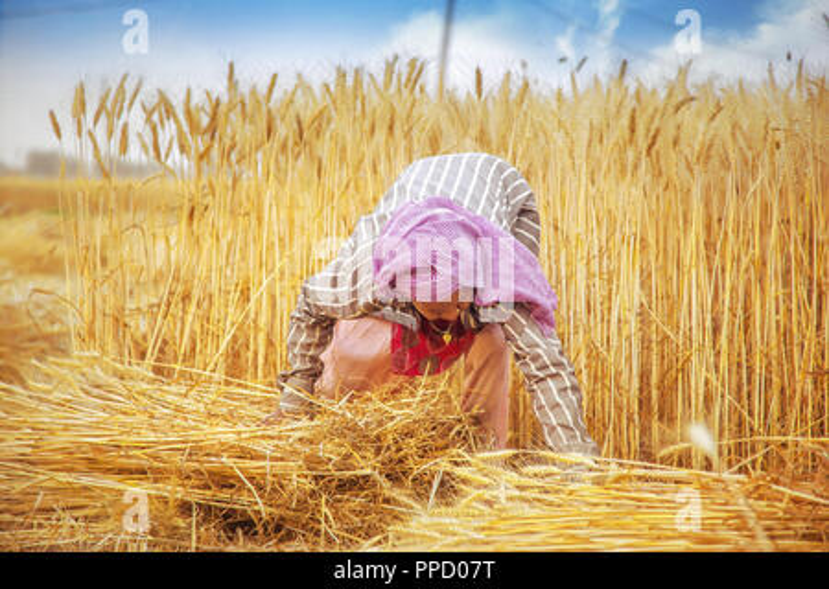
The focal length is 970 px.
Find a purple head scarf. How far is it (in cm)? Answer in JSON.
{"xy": [457, 260], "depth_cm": 202.5}
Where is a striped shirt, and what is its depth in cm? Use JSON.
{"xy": [360, 300], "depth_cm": 216.3}
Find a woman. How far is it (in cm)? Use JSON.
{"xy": [441, 300], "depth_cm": 204.0}
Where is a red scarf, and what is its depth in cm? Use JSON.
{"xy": [428, 348], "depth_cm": 231.2}
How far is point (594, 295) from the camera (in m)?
2.749
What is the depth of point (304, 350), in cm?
232.6
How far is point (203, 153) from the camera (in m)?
2.847
